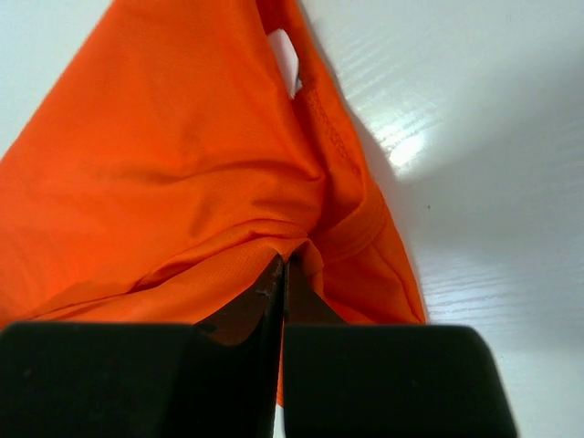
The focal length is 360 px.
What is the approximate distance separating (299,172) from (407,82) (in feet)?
0.180

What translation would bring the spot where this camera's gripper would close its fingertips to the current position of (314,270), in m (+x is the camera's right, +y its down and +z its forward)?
(0.012, 0.004, 0.001)

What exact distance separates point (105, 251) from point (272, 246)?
14.3cm

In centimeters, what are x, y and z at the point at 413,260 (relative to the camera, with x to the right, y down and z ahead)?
(4.9, 1.9, 15.3)

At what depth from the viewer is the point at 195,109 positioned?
0.169 m

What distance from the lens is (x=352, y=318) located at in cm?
15.4

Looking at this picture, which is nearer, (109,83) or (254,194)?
(254,194)

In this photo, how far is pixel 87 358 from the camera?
3.2cm

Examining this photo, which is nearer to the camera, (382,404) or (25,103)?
(382,404)

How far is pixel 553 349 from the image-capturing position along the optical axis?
13.8 cm

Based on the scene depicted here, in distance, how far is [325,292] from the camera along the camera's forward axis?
0.514 feet

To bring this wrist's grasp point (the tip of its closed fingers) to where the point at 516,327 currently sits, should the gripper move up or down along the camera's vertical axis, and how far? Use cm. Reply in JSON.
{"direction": "down", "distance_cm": 2.5}

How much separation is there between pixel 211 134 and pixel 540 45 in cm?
13.2

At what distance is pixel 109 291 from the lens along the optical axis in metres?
0.245

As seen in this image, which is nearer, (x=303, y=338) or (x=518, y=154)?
(x=303, y=338)

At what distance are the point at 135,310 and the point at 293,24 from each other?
18.8 cm

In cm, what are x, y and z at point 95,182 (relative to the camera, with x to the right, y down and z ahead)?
(-12.7, -2.1, 22.1)

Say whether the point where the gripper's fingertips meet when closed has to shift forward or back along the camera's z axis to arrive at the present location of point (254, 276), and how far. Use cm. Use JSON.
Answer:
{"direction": "forward", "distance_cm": 2.0}

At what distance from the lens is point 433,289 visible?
15.3 cm

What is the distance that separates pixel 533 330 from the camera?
13.9 centimetres

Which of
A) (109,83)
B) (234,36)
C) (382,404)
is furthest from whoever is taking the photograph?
(109,83)

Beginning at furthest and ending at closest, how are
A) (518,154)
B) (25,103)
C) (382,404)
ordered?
1. (25,103)
2. (518,154)
3. (382,404)

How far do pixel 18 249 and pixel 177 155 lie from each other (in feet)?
0.692

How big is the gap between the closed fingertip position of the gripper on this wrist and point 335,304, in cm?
3.0

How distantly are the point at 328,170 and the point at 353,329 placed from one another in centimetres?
11.9

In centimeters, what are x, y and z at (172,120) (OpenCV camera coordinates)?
(-6.4, -4.7, 17.7)

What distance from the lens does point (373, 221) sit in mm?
144
